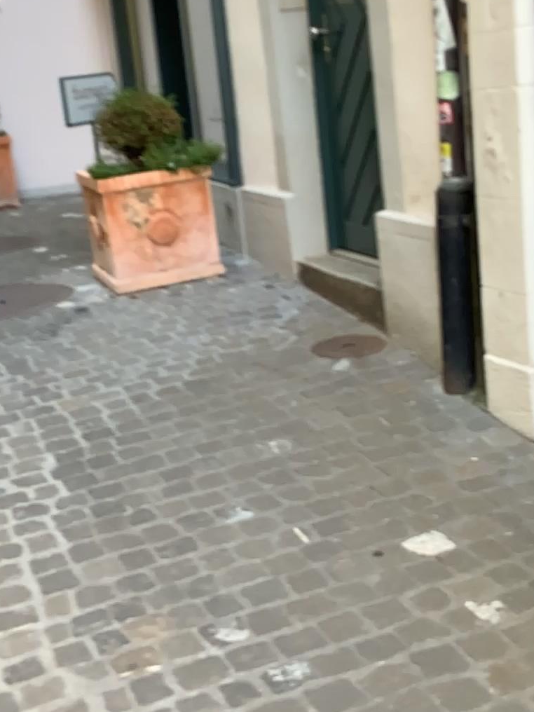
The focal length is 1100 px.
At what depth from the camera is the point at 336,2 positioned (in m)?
4.78

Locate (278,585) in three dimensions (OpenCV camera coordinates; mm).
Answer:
(28, 544, 2621)

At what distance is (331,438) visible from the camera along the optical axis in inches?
134

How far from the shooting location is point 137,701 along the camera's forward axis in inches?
87.8

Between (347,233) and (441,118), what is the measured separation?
1.42m

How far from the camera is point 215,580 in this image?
267 centimetres

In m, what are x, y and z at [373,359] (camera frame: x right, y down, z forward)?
(0.38, 0.01, 3.98)

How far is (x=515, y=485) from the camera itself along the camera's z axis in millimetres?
2995

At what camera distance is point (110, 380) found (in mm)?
4057

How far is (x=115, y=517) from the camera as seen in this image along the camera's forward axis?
302 cm

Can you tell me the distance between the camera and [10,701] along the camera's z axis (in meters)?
2.26

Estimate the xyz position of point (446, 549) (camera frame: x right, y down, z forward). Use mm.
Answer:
(439, 472, 2710)

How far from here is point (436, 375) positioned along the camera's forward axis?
12.3ft
